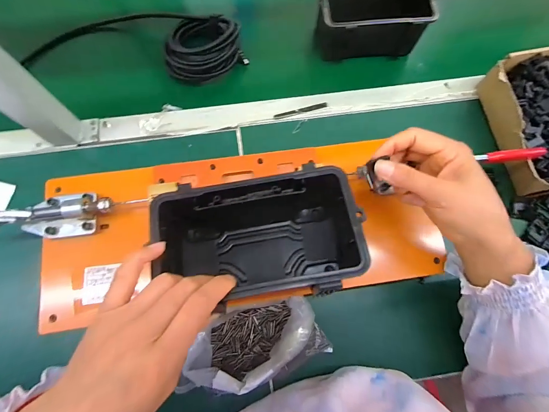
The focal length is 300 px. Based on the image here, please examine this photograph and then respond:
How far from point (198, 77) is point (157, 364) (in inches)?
17.49

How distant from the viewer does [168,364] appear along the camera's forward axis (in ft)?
0.635

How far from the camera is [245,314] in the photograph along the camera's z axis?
1.306ft

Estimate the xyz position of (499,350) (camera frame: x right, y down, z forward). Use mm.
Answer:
(240, 154, 315)

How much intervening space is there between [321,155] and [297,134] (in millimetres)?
138

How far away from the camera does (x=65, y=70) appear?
0.531 metres

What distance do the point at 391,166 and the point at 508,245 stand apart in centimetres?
11.9

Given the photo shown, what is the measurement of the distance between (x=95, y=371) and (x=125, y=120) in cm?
37.9

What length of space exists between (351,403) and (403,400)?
5.1cm

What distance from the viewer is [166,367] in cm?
19.3

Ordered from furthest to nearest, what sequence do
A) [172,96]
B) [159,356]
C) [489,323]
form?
[172,96] > [489,323] > [159,356]

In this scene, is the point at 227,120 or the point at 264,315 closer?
the point at 264,315

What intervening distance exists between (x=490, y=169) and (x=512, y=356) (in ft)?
0.918

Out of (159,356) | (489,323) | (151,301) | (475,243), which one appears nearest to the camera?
(159,356)

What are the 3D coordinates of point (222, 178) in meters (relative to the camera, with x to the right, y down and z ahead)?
(-0.060, -0.032, 0.345)

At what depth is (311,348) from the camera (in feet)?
1.257

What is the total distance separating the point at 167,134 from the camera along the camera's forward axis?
470 mm

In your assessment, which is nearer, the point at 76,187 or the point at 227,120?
the point at 76,187

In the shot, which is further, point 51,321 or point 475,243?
point 51,321

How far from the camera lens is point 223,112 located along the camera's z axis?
484 millimetres

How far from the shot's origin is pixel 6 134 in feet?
1.497

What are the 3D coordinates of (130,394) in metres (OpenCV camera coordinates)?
(-0.090, 0.119, 0.186)

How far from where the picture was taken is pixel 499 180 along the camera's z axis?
0.457 metres
